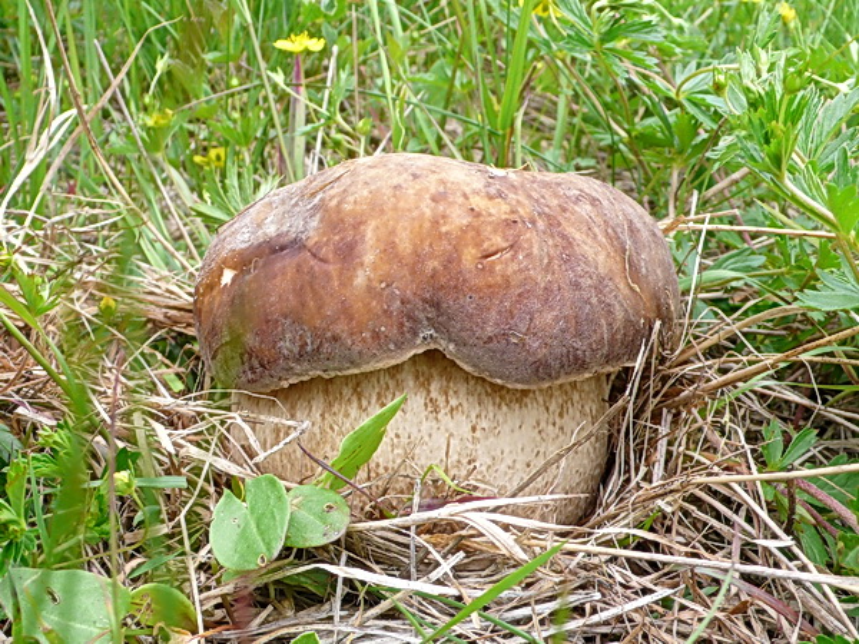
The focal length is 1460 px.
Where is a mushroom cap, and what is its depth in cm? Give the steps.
Pixel: (431, 274)
Edge pixels: (199, 286), (672, 265)
Apparent span = sqrt((672 - 199)^2 + (286 - 265)^2) = 473 px
True span: about 12.3 cm
Distance from the camera = focal length * true span / apparent span = 1460 * 12.3 / 473 = 38.0 cm
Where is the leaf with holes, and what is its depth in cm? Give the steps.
Pixel: (251, 524)
Edge pixels: (225, 567), (277, 478)
Apparent span = sqrt((277 - 225)^2 + (567 - 478)^2) = 103 px
True span: about 2.5 cm
Distance from the camera = focal length * true span / apparent span = 1460 * 2.5 / 103 = 35.4 cm
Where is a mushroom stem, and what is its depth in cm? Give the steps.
Pixel: (445, 431)
Edge pixels: (236, 405), (606, 445)
Apparent span = sqrt((606 - 236)^2 + (445 - 405)^2) = 372 px
True span: about 10.0 cm
Distance from the camera = focal length * true span / apparent span = 1460 * 10.0 / 372 = 39.2 cm
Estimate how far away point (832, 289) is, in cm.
39.0
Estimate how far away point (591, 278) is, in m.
0.380
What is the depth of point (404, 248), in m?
0.372
